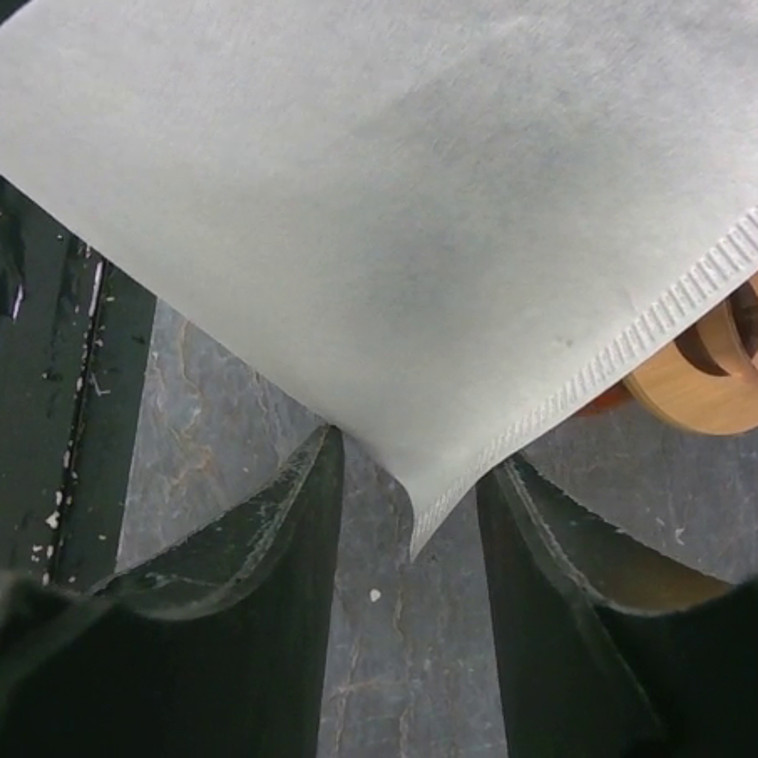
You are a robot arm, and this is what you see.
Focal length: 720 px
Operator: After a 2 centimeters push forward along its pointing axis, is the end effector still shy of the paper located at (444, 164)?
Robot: No
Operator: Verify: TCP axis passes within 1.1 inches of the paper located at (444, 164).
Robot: No
